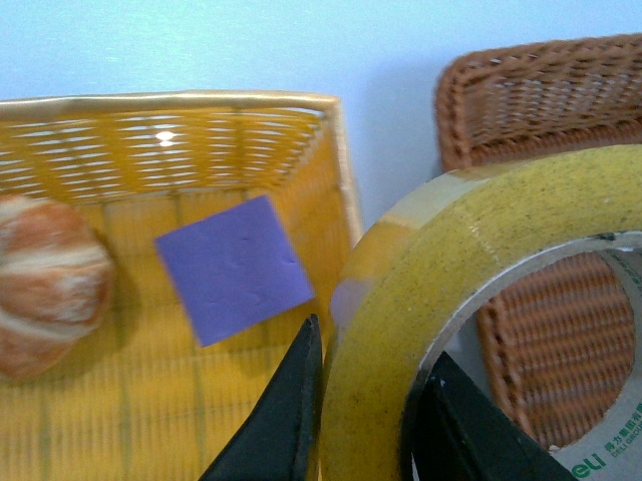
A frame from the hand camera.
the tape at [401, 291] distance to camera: 2.9 in
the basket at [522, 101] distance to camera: 10.3 in
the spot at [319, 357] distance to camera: 3.3 in
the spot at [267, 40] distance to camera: 11.3 in
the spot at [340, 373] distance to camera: 2.9 in
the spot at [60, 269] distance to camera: 7.7 in
